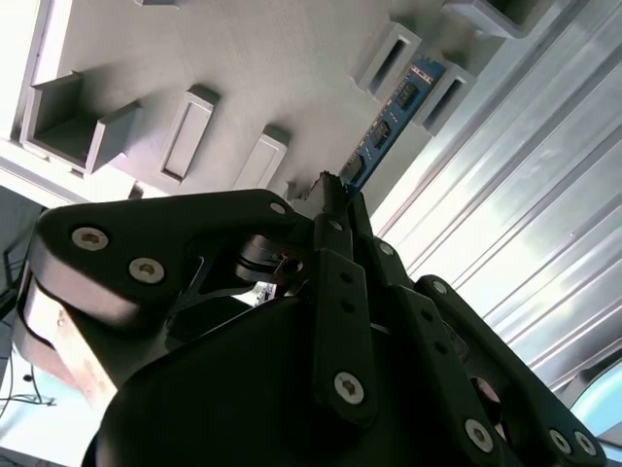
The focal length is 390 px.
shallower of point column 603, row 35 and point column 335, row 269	Point column 335, row 269.
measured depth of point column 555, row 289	0.297 m.
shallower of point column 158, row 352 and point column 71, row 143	Point column 158, row 352.
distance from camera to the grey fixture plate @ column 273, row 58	0.212 m.
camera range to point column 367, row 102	0.222 m.
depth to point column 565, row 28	0.205 m.
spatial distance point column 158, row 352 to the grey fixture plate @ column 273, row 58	0.182 m.
